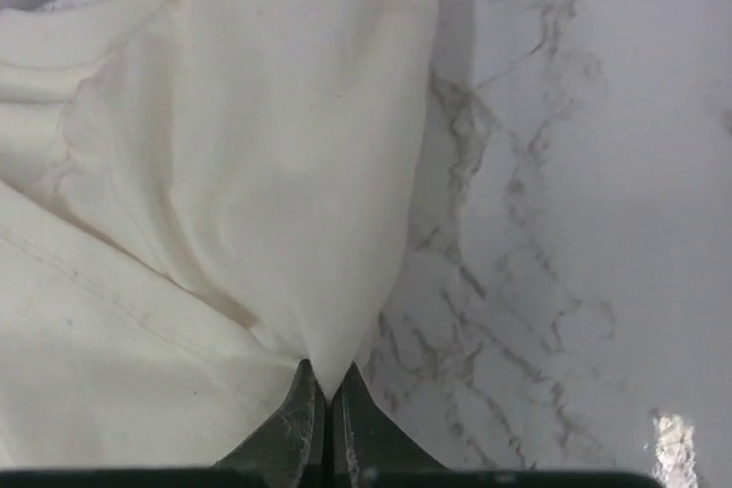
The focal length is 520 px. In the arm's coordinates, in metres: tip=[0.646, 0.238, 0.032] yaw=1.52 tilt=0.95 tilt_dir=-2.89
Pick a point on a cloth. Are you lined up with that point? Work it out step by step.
Cloth: at (169, 167)
Going straight down, the gripper lands at: (342, 370)
Offset right in the image ≈ -0.058 m
Offset up in the image ≈ 0.067 m
Image right, in the arm's axes = (cos(yaw), sin(yaw)) = (cos(1.52), sin(1.52)) = (0.051, 0.999)
Image up, in the arm's axes = (-sin(yaw), cos(yaw)) = (-0.999, 0.051)
Move = offset right × image right + offset up × image up = -0.058 × (0.051, 0.999) + 0.067 × (-0.999, 0.051) = (-0.070, -0.055) m
Goal = tip + move = (0.646, 0.238) + (-0.070, -0.055) = (0.576, 0.183) m
Distance to move = √((-0.070)² + (-0.055)²) = 0.089 m
Lined up (within 0.02 m)? 0.089 ≥ 0.02, so no
